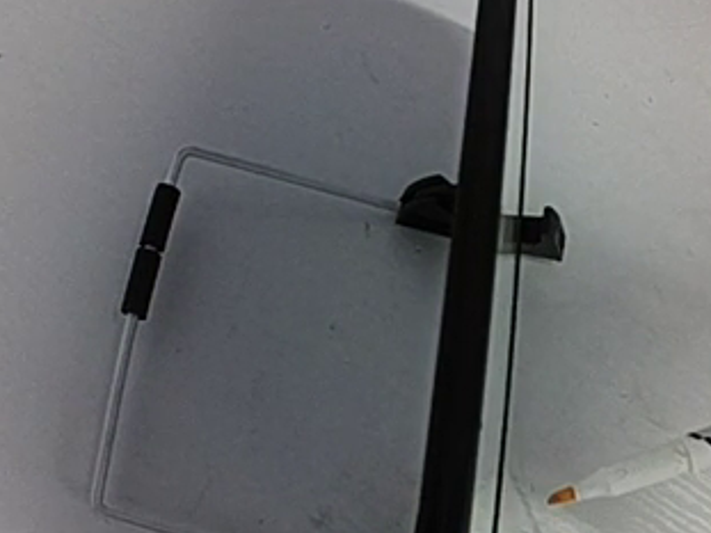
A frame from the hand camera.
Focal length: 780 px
Seen from the camera, point (396, 419) lies at a depth of 304 millimeters.
The real-world distance between point (28, 305) and point (168, 218) is approximately 69 millimeters.
From where the picture was taken, point (481, 492) is about 298 millimeters away.
The camera sees point (28, 305) at a depth of 304 millimeters.
Of the two, point (538, 520) and point (168, 108), the farther is point (168, 108).
Point (168, 218) has a depth from the camera of 322 millimeters.
As far as I can tell, point (101, 335) is 304 millimeters from the camera.
